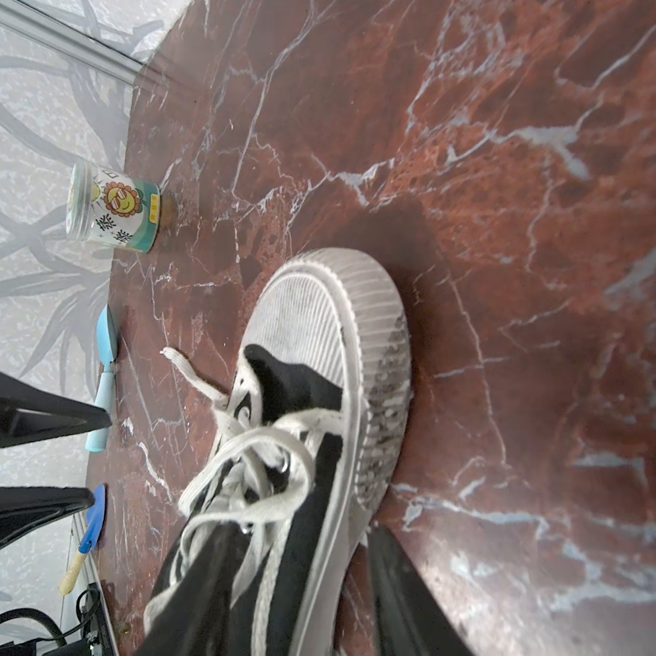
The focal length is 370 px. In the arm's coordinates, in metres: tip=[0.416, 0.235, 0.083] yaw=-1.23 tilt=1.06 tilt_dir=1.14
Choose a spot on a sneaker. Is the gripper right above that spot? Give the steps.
Sneaker: pixel (282, 499)
Where the gripper would land: (447, 496)
Error right in the picture ≈ -0.040 m
Error up in the picture ≈ -0.002 m
Picture right, in the arm's axes = (cos(yaw), sin(yaw)) = (cos(-1.23), sin(-1.23)) = (0.334, -0.942)
Picture up, in the arm's axes = (-sin(yaw), cos(yaw)) = (0.942, 0.334)
Move = error right · picture right + error up · picture up = -0.040 · (0.334, -0.942) + (-0.002) · (0.942, 0.334) = (-0.015, 0.037) m
New position = tip + move = (0.416, 0.235) + (-0.015, 0.037) = (0.401, 0.272) m
Distance to move = √((-0.015)² + 0.037²) = 0.040 m
Lined up (within 0.02 m)? 0.040 ≥ 0.02, so no
